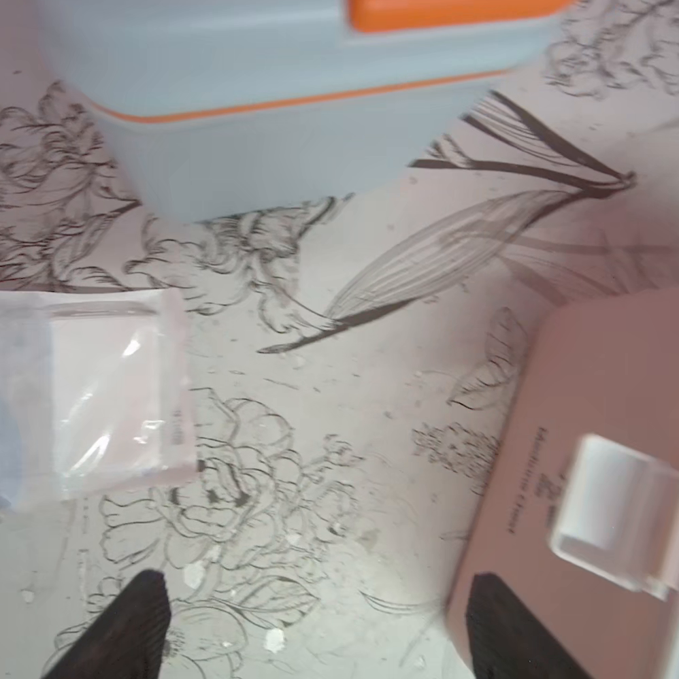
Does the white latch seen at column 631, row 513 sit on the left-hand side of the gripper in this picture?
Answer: no
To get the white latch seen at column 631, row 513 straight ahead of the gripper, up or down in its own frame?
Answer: down
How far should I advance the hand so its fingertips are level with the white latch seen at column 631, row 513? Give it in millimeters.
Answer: 66 mm
